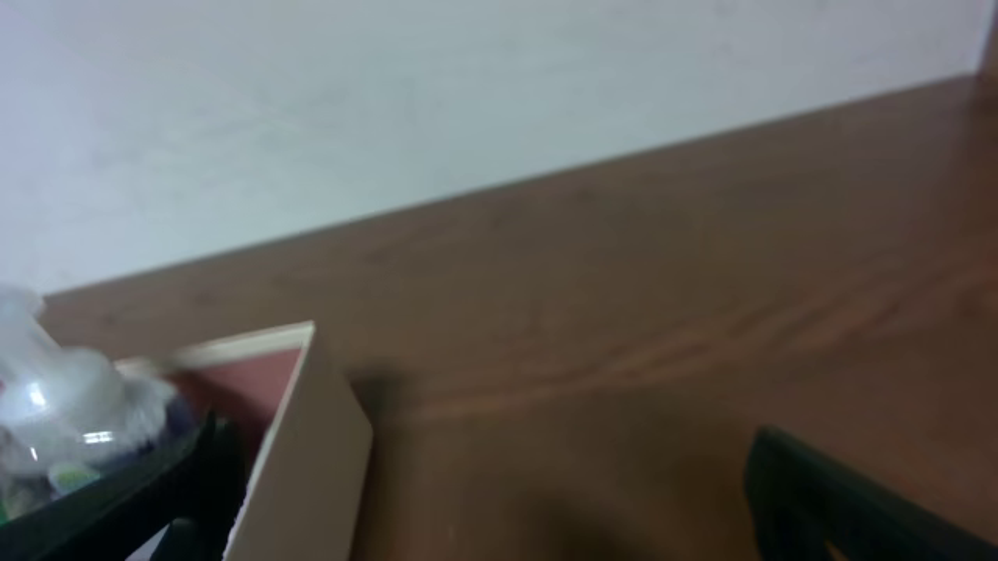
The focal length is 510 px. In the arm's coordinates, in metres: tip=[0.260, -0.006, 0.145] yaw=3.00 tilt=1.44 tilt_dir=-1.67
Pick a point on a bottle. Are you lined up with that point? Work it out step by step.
Bottle: at (88, 418)
Where the gripper would land if lowered vertically: below the picture
Error right in the picture ≈ -0.194 m
Error up in the picture ≈ 0.088 m
Picture right, in the arm's axes = (cos(yaw), sin(yaw)) = (cos(3.00), sin(3.00)) = (-0.990, 0.141)
Picture up, in the arm's axes = (-sin(yaw), cos(yaw)) = (-0.141, -0.990)
Move = error right × picture right + error up × picture up = -0.194 × (-0.990, 0.141) + 0.088 × (-0.141, -0.990) = (0.180, -0.114) m
Goal = tip + move = (0.260, -0.006) + (0.180, -0.114) = (0.440, -0.120) m
Length of the move = √(0.180² + (-0.114)²) = 0.213 m
Lined up (within 0.02 m)? 0.213 ≥ 0.02, so no
